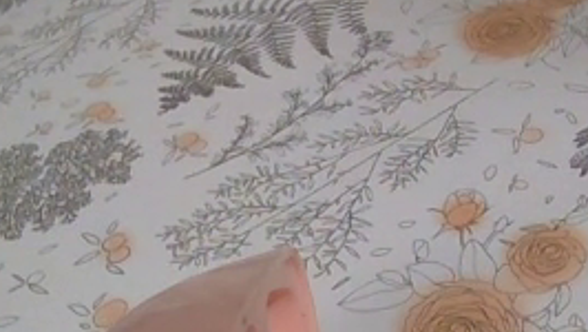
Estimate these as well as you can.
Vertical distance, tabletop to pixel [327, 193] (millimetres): 0
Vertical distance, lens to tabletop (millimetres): 225
